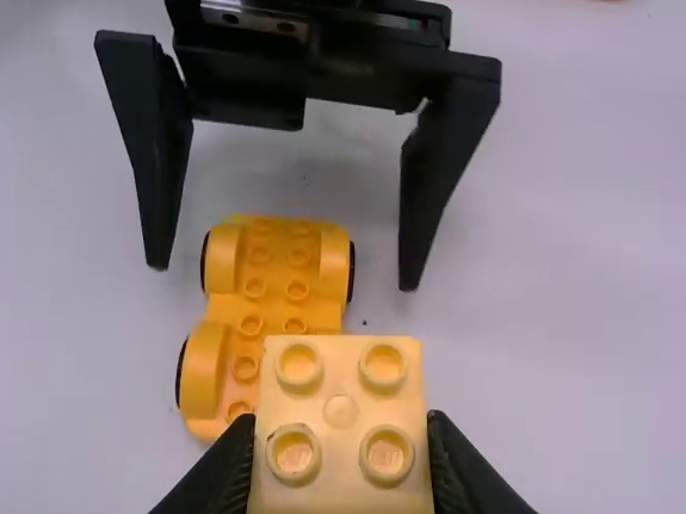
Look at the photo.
From the camera's viewpoint, the closer of pixel <247, 373> and the pale yellow block at <340, 468> is the pale yellow block at <340, 468>.
Pixel <531, 4> lies at a distance from the pale yellow block at <340, 468> of about forty-one centimetres.
The actual distance between pixel <47, 447> and pixel <434, 452> is close to fifteen centimetres.
The depth at pixel <47, 447> is sixteen centimetres.
The camera is separated from pixel <280, 447> by eight centimetres.
Of the two, pixel <434, 452> and pixel <531, 4>, the one nearest the camera is pixel <434, 452>.
The estimated distance from pixel <164, 90> to pixel <280, 447> is thirteen centimetres.
Depth comparison of pixel <164, 90> and pixel <573, 68>: the farther is pixel <573, 68>.
